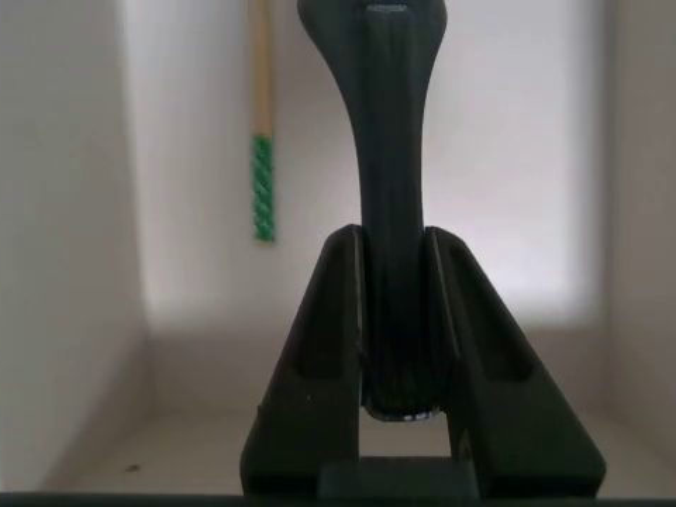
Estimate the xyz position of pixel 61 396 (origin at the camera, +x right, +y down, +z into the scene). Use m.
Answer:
(-0.151, 0.078, 0.258)

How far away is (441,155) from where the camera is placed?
320 mm

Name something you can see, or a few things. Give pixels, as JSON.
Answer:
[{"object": "black utensil", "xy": [387, 127]}]

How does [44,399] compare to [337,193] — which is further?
[337,193]

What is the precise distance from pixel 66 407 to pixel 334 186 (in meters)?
0.209

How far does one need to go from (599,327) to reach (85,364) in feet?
1.132

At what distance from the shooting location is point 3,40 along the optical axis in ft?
0.736

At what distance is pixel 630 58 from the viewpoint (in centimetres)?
27.5

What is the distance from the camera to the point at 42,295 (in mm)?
247

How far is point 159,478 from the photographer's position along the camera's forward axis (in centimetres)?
26.8

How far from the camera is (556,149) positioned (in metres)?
0.312

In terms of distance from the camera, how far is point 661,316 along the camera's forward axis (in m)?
0.262

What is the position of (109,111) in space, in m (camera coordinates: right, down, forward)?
(-0.149, -0.092, 0.306)

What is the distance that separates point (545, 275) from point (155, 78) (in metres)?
0.306

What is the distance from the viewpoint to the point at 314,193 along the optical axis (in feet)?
1.077

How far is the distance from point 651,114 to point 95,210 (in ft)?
1.109
